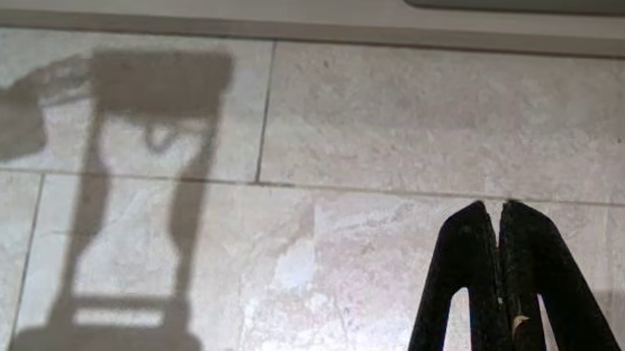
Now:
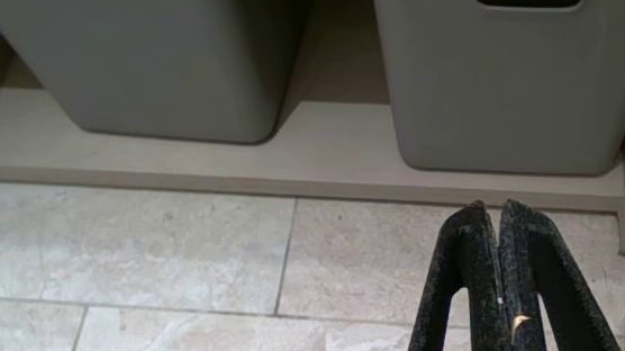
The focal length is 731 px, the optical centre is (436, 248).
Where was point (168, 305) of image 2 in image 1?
[134, 172]
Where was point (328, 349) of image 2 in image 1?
[318, 222]
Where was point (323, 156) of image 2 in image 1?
out of view
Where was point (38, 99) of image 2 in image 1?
out of view
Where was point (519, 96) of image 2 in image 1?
out of view
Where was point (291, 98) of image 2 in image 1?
out of view
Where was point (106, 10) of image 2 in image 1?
out of view
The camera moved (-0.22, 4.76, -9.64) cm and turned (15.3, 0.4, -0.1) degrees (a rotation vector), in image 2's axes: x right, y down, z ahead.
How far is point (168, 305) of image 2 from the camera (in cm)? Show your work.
Match in image 1: (134, 172)
Lens distortion: small
Corrected for the turn = (134, 172) rotated by (-15.3, -0.4, 0.1) degrees = (126, 368)
Parallax in y = 368 - 305 = 63 px
Pixels from centre = 368 - 248 = 120 px
Depth = (focal length * move down - pixels from centre * move ahead) / parallax = (731 * 4.76 - 120 * (-9.64)) / 63 = (3479.56 - (-1156.8)) / 63 = 4636.36 / 63 = 73.6 cm
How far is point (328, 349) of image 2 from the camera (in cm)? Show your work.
Match in image 1: (318, 222)
Lens distortion: small
Corrected for the turn = (318, 222) rotated by (-15.3, -0.4, 0.1) degrees = (309, 420)
Parallax in y = 420 - 349 = 71 px
Pixels from centre = 420 - 248 = 172 px
Depth = (focal length * move down - pixels from centre * move ahead) / parallax = (731 * 4.76 - 172 * (-9.64)) / 71 = (3479.56 - (-1658.08)) / 71 = 5137.64 / 71 = 72.4 cm
